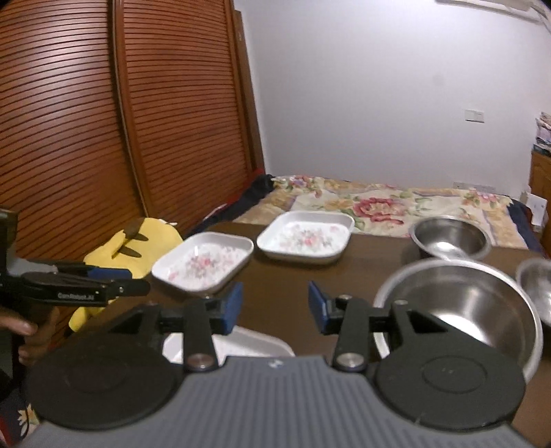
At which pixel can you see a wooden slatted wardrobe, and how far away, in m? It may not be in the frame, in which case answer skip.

(103, 121), 0.62 meters

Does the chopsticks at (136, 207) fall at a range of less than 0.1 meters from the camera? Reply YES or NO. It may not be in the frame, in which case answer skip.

skip

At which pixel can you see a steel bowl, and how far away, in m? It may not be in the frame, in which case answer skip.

(451, 238), 0.33 meters

